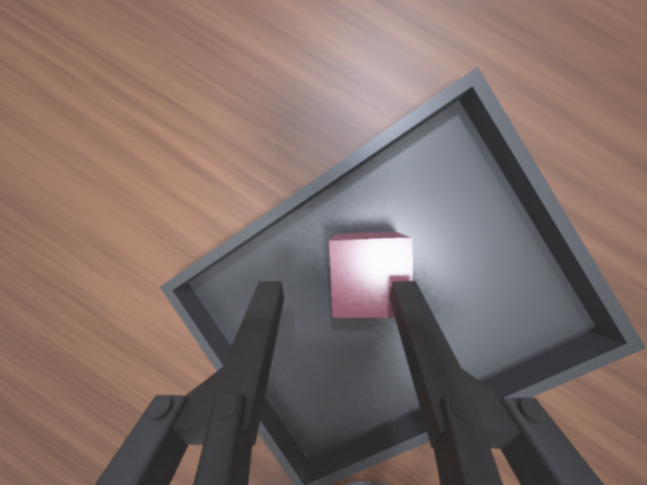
<question>Is it a move to the right to line the TCP up with the cube? Yes or no?</question>
<answer>Yes.</answer>
<question>Would a move to the left bring the gripper in line with the tray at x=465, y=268? Yes or no?</question>
<answer>No.</answer>
<question>Determine if the surface at x=408, y=67 is positioned left of the end effector. Yes or no?</question>
<answer>No.</answer>
<question>What's the straight-line gap from fingertip to the surface at x=488, y=183 in centimetres?</question>
<answer>9.2 cm.</answer>
<question>Fingertips to the surface at x=291, y=133: how far in centimetres?</question>
<answer>8.8 cm.</answer>
<question>Would the hand remain short of the tray following a 5 cm forward move along its axis? Yes or no?</question>
<answer>No.</answer>
